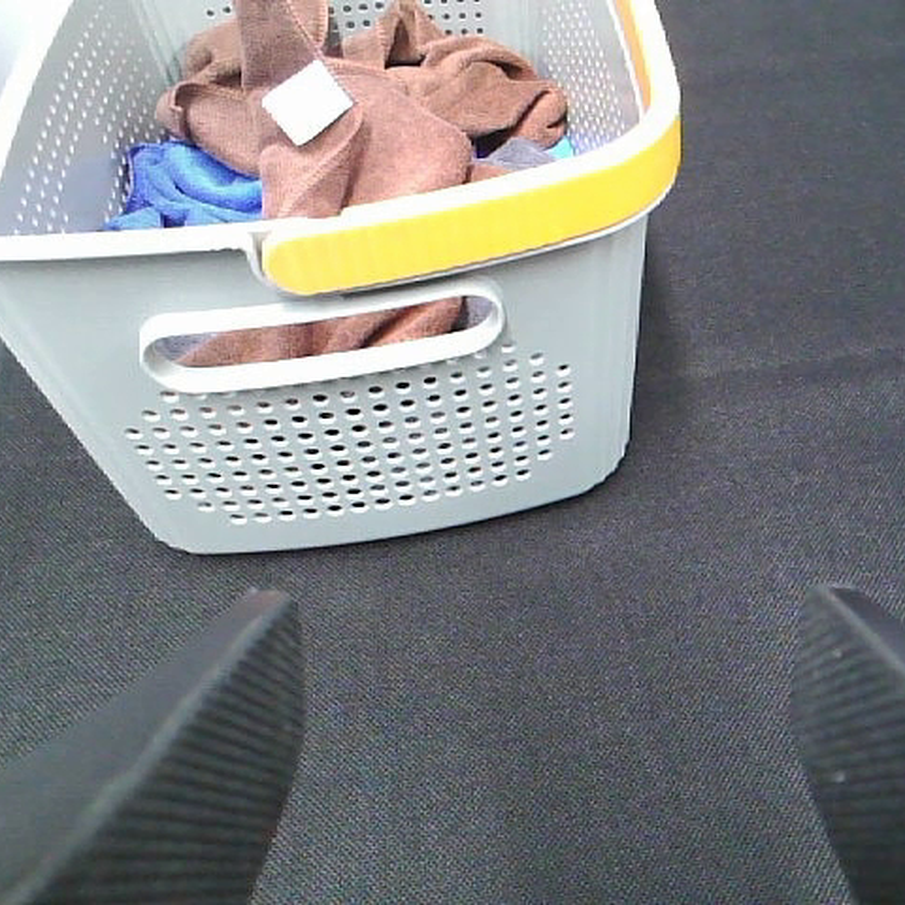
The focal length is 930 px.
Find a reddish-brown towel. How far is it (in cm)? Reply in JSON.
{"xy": [334, 114], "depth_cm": 45.0}
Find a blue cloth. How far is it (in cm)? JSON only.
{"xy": [180, 185], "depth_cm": 48.0}
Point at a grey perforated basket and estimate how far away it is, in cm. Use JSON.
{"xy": [379, 423], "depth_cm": 35.9}
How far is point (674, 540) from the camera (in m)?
0.421
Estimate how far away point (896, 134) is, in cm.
61.4
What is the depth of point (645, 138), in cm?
29.8
